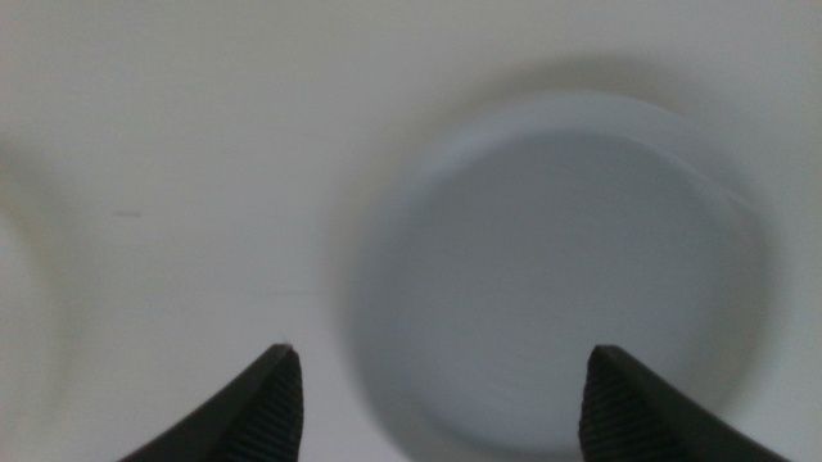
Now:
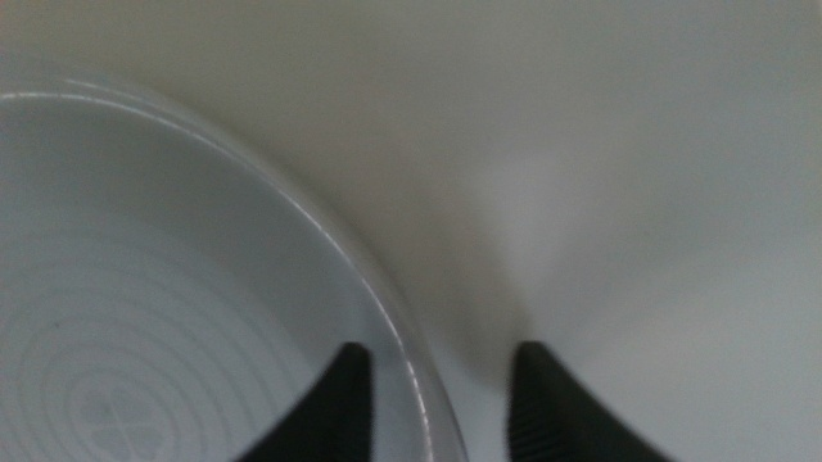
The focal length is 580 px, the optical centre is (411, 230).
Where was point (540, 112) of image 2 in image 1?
[776, 160]
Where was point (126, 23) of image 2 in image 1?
[579, 81]
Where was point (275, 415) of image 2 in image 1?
on the gripper
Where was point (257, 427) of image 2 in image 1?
on the gripper
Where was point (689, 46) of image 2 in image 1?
out of view
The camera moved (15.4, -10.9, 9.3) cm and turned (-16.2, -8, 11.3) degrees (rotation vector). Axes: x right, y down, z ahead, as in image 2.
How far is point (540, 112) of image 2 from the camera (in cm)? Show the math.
In image 1: (776, 160)
Lens distortion: small
With the camera's turn undone = (776, 160) rotated by (16.2, 8, -11.3) degrees = (905, -134)
Disparity in x = 905 - 540 = 365 px
Pixels from centre = 905 - 411 = 494 px
Depth = (focal length · move right - pixels from centre · move ahead) / disparity = (580 · 15.4 - 494 · 9.3) / 365 = (8932 - 4594.2) / 365 = 4337.8 / 365 = 11.9 cm
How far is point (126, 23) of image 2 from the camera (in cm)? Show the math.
In image 1: (579, 81)
Lens distortion: small
With the camera's turn undone = (579, 81) rotated by (16.2, 8, -11.3) degrees = (644, -174)
Disparity in x = 644 - 126 = 518 px
Pixels from centre = 644 - 411 = 233 px
Depth = (focal length · move right - pixels from centre · move ahead) / disparity = (580 · 15.4 - 233 · 9.3) / 518 = (8932 - 2166.9) / 518 = 6765.1 / 518 = 13.1 cm
